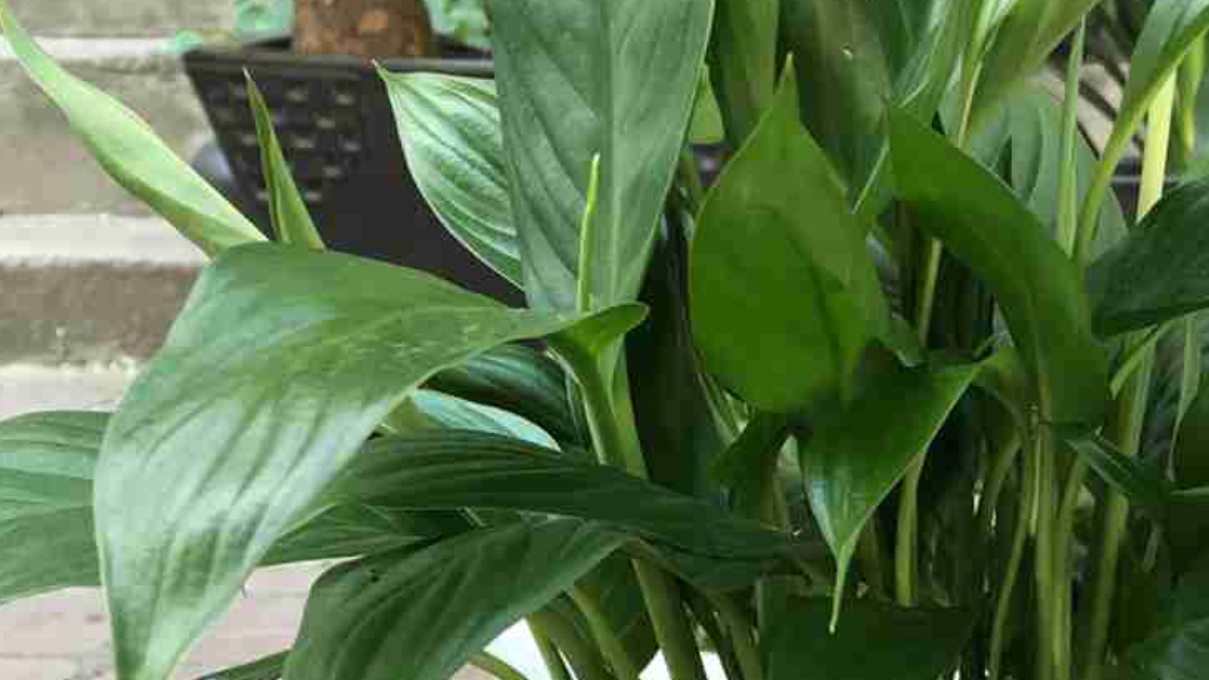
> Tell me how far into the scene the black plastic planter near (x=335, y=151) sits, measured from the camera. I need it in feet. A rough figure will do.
6 feet
